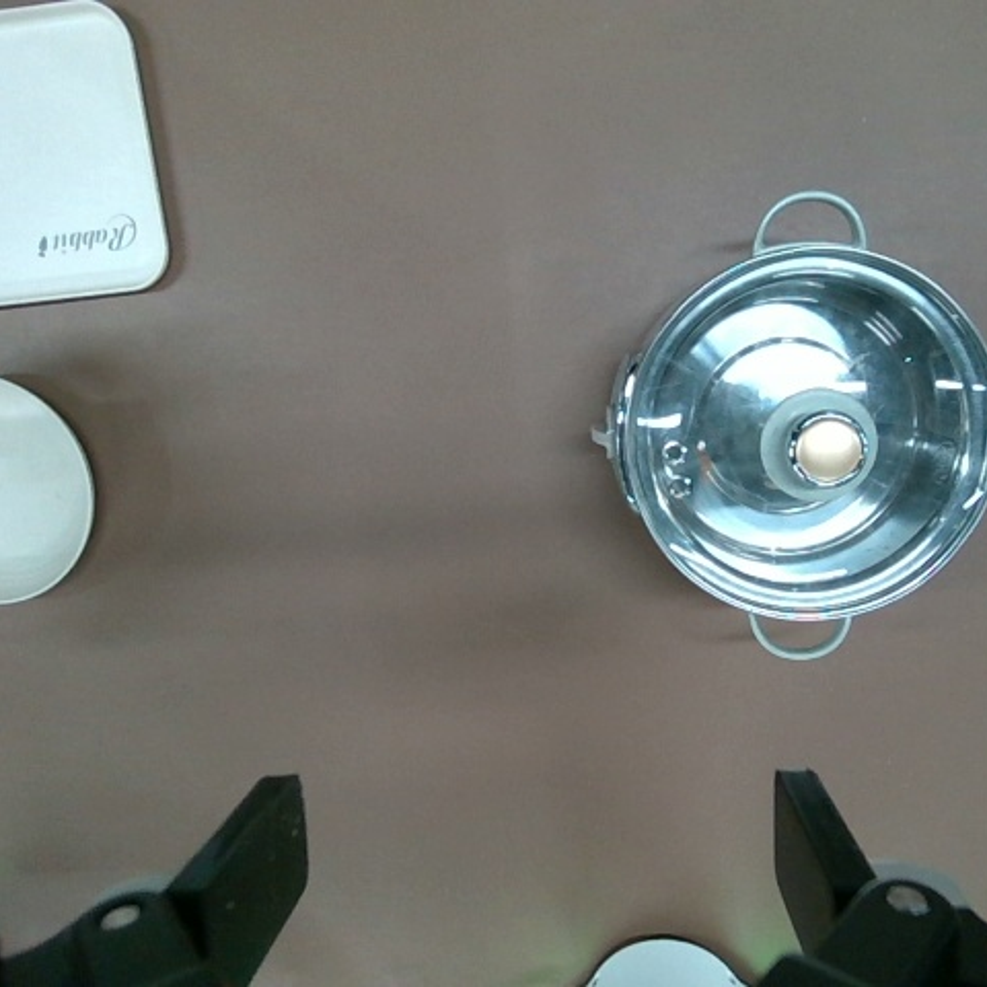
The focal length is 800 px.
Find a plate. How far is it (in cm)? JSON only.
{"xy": [9, 471], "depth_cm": 67.7}
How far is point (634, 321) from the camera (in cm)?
63.2
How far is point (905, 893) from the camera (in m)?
0.10
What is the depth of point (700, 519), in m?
0.56
